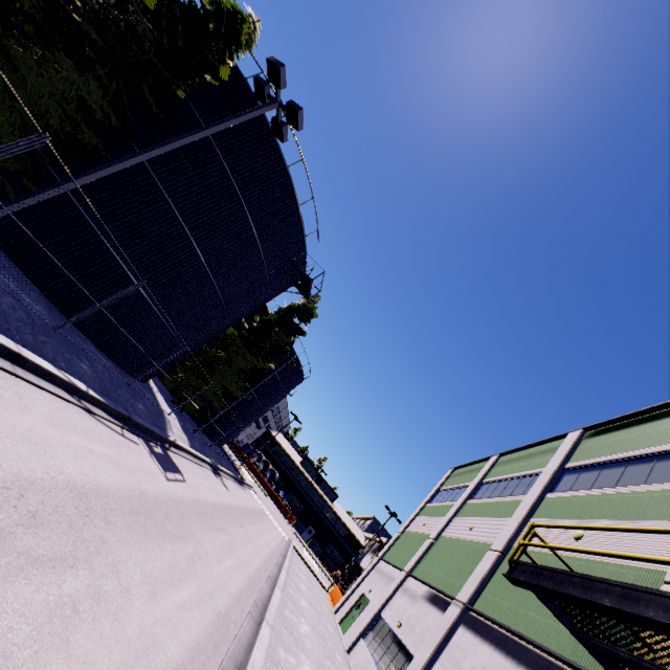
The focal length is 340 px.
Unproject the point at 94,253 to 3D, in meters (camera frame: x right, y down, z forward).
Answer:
(-9.79, -3.31, 13.66)

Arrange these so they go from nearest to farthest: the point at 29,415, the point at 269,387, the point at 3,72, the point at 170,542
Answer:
the point at 29,415, the point at 170,542, the point at 3,72, the point at 269,387

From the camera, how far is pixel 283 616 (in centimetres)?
1322

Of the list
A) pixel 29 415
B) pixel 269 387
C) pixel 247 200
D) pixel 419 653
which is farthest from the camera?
pixel 269 387

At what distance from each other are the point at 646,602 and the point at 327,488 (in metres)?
73.8

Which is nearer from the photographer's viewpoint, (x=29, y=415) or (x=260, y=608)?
(x=29, y=415)

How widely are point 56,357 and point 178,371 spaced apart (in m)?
19.3

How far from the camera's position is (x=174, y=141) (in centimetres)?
993

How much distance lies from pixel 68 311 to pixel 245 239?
8.37 meters

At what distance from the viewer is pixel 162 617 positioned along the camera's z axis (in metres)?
5.47

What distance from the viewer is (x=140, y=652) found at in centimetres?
446

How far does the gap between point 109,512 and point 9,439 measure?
220 centimetres

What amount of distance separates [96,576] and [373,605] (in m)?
21.4

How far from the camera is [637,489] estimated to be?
10.8 m

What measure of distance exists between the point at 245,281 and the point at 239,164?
19.6ft

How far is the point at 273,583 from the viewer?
1425cm

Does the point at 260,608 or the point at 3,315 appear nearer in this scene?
the point at 3,315

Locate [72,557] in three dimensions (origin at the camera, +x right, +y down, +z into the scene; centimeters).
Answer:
(-357, 303, 456)

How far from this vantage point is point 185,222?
50.3 ft

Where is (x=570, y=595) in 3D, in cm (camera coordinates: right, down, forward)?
(362, 401, 516)

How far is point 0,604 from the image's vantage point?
3.22m

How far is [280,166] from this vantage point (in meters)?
17.3

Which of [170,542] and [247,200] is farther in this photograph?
[247,200]
